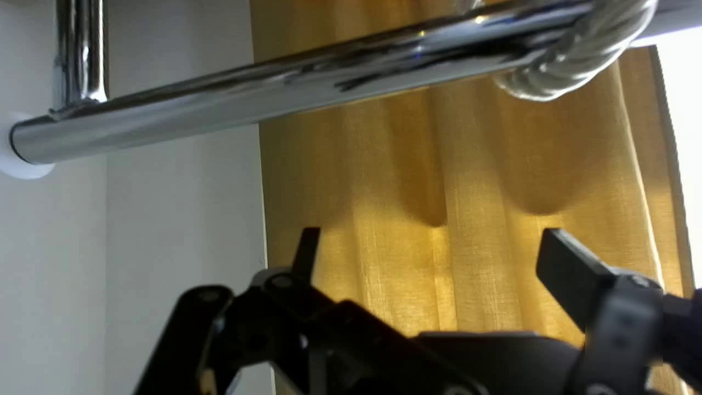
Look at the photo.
Distance (the rod located at (263, 93), the spot at (162, 286)) - 1394 mm.
the rod located at (263, 93) vs the spot at (126, 249) farther - The spot at (126, 249).
the spot at (349, 124) observed depth - 1015 mm.
farther from viewpoint the spot at (372, 82) vs the spot at (162, 286) - The spot at (162, 286).
